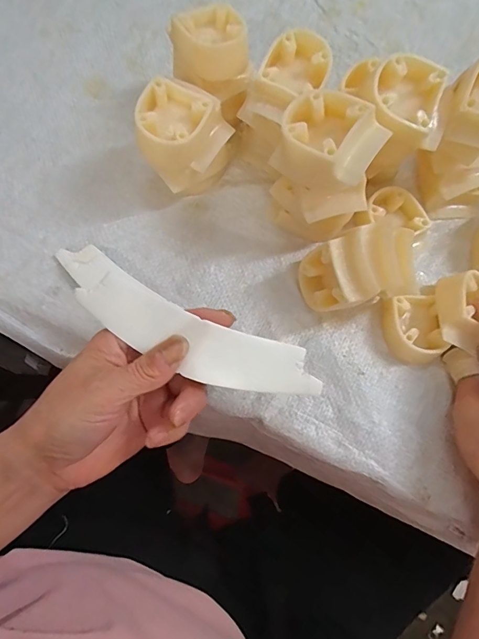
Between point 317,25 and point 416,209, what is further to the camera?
point 317,25

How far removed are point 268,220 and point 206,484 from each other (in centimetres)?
58.2

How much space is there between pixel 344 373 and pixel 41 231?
0.26 meters

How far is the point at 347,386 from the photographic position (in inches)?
11.78

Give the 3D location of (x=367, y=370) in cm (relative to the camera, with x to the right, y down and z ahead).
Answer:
(9.7, 3.9, 30.3)

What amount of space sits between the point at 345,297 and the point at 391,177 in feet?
0.49

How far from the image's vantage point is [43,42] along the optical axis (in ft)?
1.22

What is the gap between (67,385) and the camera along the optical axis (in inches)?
8.51

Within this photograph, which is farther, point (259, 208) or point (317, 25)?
point (317, 25)

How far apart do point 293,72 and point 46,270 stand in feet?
0.78

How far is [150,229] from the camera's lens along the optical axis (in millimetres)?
327

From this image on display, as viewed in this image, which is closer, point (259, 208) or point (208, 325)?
point (208, 325)

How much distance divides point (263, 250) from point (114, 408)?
17.9cm

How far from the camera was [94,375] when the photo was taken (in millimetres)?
214

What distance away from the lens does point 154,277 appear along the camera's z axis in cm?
31.6

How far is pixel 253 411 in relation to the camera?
0.974ft

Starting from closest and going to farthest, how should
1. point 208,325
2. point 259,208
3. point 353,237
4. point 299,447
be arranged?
point 208,325, point 353,237, point 299,447, point 259,208

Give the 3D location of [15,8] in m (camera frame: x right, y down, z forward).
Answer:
(-0.210, -0.292, 0.376)

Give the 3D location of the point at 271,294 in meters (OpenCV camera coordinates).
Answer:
(0.026, -0.020, 0.319)

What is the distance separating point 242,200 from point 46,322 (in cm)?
18.5

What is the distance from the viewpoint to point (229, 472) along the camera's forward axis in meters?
0.76

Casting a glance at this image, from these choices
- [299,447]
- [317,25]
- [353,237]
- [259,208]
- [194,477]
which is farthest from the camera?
[194,477]

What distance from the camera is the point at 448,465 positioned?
29.2 cm
